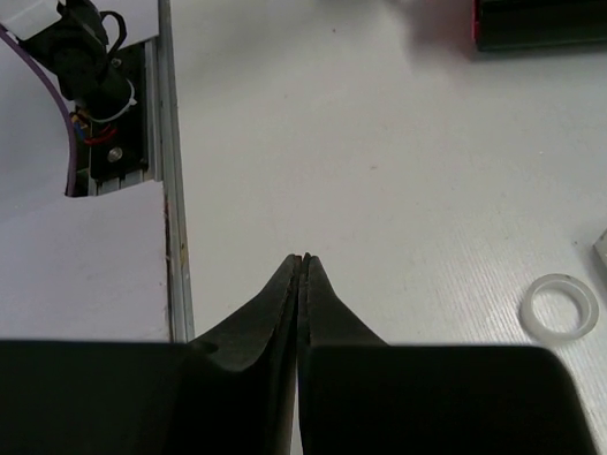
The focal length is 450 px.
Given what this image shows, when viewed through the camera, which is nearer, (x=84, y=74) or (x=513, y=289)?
(x=513, y=289)

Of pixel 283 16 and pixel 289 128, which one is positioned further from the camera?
pixel 283 16

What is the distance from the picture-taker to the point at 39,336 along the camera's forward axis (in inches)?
18.41

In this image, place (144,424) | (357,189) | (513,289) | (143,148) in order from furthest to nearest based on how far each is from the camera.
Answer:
1. (143,148)
2. (357,189)
3. (513,289)
4. (144,424)

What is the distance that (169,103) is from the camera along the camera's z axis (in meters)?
0.562

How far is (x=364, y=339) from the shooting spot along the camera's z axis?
81 millimetres

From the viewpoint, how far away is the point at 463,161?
1.376 feet

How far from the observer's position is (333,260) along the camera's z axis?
1.365 ft

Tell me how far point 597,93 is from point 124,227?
49.4 centimetres

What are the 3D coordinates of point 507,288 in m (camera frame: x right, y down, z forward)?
(0.167, 0.050, 0.363)

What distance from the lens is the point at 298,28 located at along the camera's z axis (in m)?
0.552

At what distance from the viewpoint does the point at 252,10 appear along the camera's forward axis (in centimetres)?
58.9

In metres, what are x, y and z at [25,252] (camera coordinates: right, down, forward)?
(-0.314, 0.028, 0.520)

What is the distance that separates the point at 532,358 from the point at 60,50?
20.55 inches

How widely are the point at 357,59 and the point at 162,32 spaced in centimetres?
29.2

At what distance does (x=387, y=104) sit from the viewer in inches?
18.49

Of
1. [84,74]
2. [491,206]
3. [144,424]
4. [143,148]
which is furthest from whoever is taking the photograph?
[143,148]

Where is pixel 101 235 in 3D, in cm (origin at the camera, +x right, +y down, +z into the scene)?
(-21.9, 0.9, 49.9)

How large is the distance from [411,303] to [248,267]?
6.21 inches

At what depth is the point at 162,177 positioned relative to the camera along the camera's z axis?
0.513 m

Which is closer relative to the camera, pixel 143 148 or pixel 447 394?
pixel 447 394

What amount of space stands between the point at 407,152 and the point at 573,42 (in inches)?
7.28

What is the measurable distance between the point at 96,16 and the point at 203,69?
5.19 inches
